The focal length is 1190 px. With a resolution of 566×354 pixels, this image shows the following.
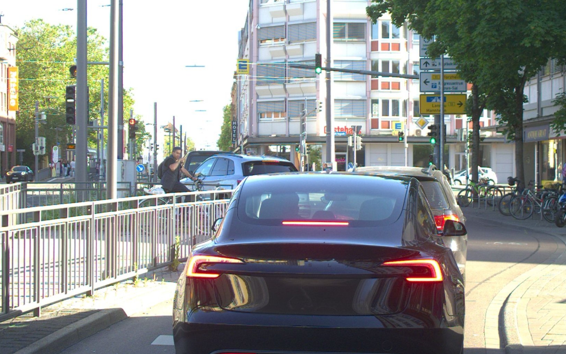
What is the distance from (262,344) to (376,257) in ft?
2.70

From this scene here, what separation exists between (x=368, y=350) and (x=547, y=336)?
4.07m

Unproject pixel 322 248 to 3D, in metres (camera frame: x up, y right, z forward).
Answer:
(-0.41, 0.23, 6.85)

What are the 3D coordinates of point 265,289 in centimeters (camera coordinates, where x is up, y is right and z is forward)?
(-65, -10, 689)

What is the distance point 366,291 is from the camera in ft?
22.4

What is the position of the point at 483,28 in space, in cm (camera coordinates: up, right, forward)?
(361, 490, 2906)

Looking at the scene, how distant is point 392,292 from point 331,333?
0.43 metres

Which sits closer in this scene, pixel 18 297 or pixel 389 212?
pixel 389 212

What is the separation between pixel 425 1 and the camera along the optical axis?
122 ft

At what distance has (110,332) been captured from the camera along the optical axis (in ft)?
34.1

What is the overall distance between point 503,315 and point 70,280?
4371 millimetres

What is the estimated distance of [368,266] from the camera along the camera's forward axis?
22.5 ft

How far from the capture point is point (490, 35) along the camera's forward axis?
2797cm

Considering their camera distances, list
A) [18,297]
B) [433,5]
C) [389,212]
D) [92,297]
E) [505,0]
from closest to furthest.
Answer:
1. [389,212]
2. [18,297]
3. [92,297]
4. [505,0]
5. [433,5]

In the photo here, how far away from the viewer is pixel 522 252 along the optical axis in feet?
64.4

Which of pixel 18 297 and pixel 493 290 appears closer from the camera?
pixel 18 297

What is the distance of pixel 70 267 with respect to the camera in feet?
35.8

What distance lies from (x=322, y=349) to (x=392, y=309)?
1.52ft

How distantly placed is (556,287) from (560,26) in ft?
46.5

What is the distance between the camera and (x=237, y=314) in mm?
6791

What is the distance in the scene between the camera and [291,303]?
6.85m

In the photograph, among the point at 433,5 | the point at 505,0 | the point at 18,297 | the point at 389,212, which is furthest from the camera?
the point at 433,5
